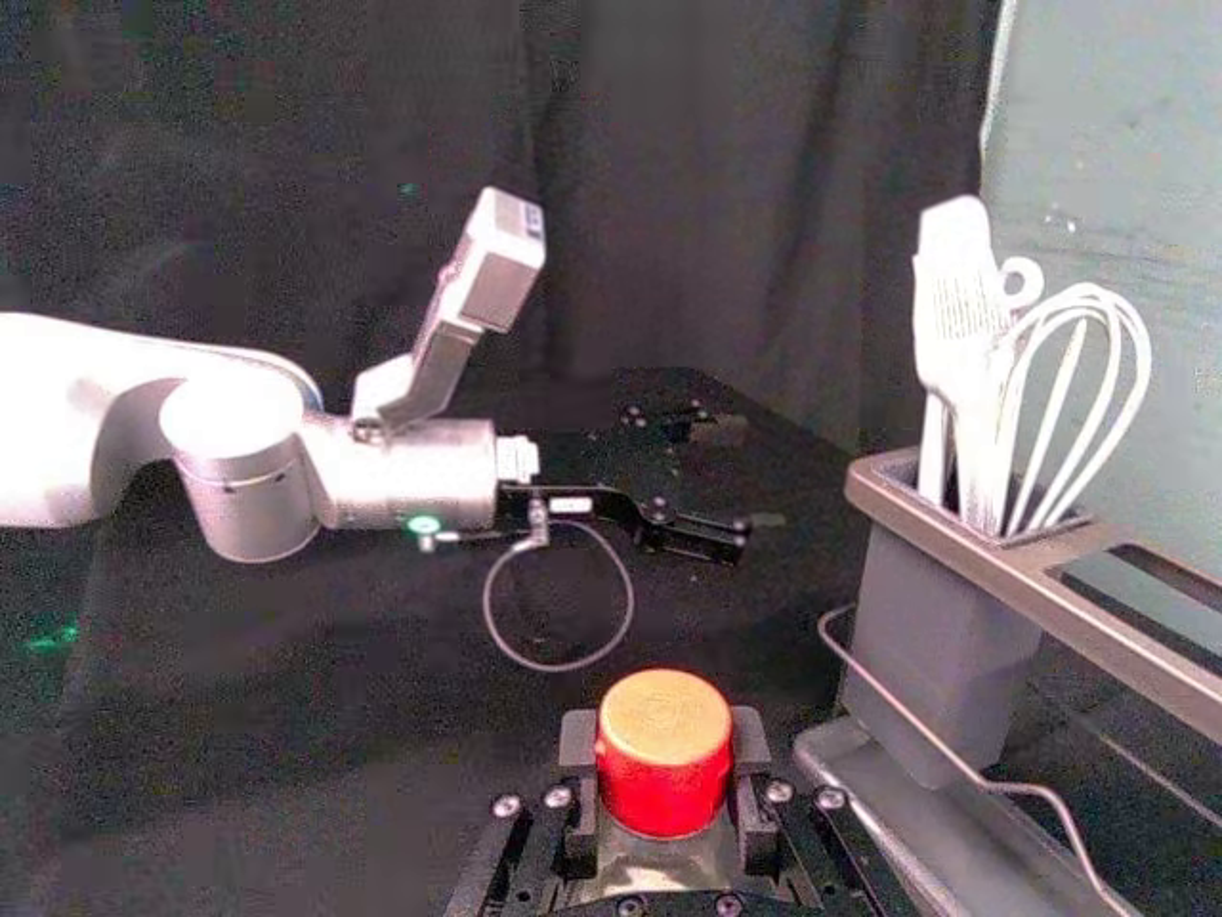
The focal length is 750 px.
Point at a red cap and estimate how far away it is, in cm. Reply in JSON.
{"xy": [665, 751], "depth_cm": 13.1}
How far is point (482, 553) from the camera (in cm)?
51.2
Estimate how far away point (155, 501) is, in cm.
56.1
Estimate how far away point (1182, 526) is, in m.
0.732
